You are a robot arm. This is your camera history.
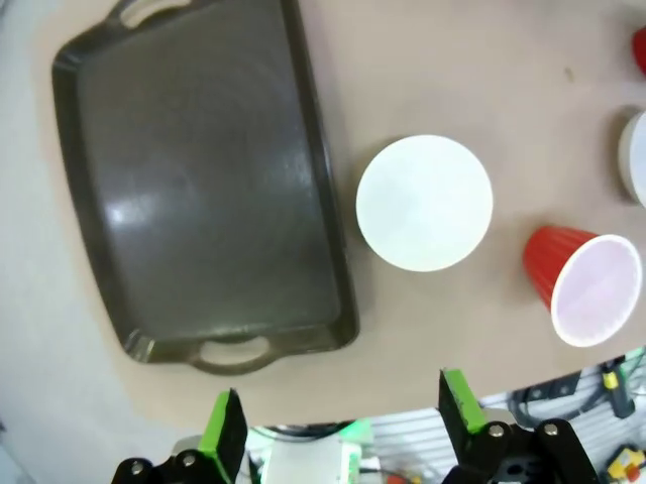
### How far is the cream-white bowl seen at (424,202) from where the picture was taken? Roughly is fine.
about 0.28 metres

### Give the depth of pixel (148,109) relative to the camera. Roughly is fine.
about 0.33 metres

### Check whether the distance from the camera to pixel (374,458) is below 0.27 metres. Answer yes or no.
no

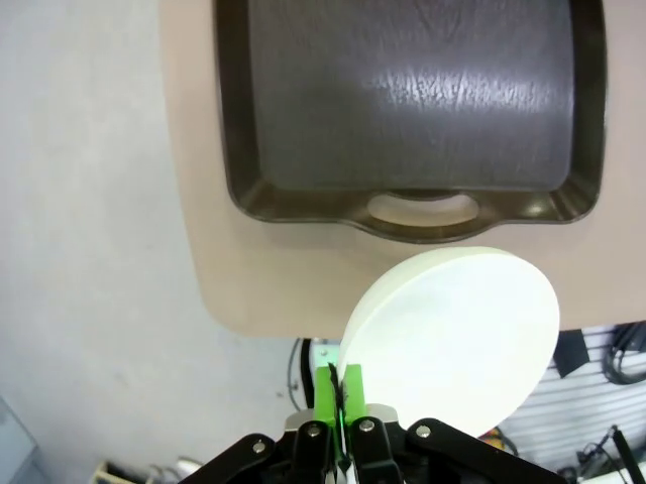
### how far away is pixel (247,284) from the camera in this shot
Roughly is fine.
about 0.33 metres

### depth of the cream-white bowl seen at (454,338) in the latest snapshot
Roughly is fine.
about 0.15 metres

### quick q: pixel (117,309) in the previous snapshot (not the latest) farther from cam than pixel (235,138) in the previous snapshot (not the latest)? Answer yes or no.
yes

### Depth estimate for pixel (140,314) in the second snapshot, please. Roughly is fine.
about 1.44 metres

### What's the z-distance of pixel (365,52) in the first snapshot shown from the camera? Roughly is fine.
about 0.30 metres

